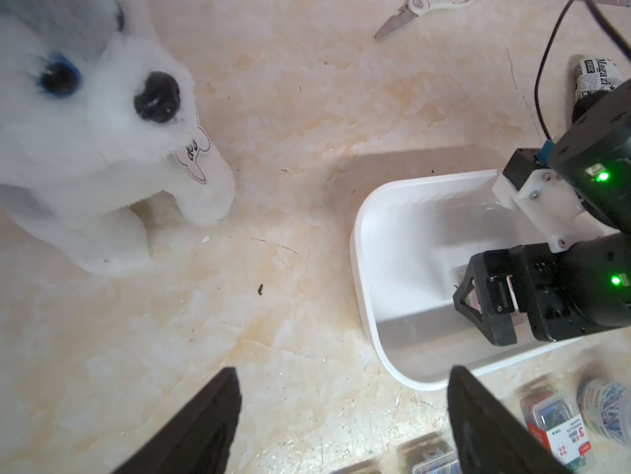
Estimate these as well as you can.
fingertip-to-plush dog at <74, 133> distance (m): 0.131
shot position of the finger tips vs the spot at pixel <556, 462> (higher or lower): higher
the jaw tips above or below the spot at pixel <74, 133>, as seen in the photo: below
